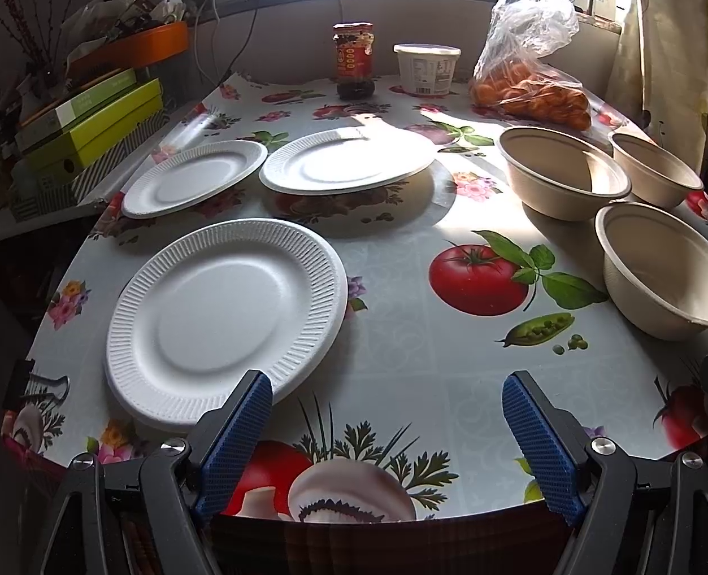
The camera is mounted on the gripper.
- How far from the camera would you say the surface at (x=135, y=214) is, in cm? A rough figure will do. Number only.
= 29
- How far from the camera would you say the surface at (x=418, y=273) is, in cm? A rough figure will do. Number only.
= 23
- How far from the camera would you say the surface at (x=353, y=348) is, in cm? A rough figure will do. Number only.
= 19
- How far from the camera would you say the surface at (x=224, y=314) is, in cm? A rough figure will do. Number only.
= 22
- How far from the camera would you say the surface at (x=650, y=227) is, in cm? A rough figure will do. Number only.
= 20
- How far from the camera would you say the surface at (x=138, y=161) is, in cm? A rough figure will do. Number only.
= 47
